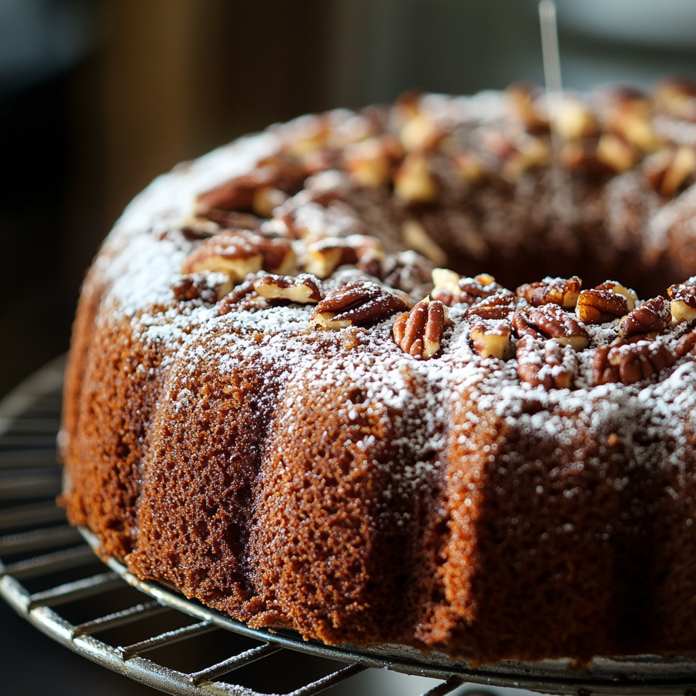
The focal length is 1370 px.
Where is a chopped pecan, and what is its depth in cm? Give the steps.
Location: (240, 255)
Opposite edges: (187, 256), (294, 255)
Span in the image = sqrt((294 - 187)^2 + (256 - 255)^2) = 107 px
True span ≈ 2.8 cm
Distance from the camera = focal length * true span / span in the image = 1370 * 2.8 / 107 = 35.9 cm
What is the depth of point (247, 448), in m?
0.325
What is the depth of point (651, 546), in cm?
30.5
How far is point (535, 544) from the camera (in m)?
0.300
